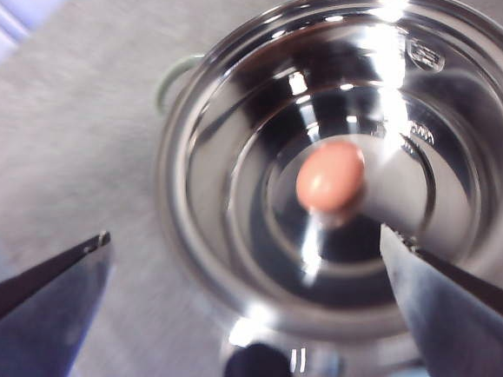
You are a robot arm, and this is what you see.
Q1. Does the TCP fall short of the steamer after 11cm along its heading? (yes/no)
A1. yes

Q2. Does the egg appear on the right-hand side relative to the gripper? (yes/no)
A2. yes

Q3. Camera view: the steamer left or right of the gripper?
A3. left

Q4. How far in front of the end effector tip, along its axis, is the egg (cm)? Digits only.
A4. 13.7

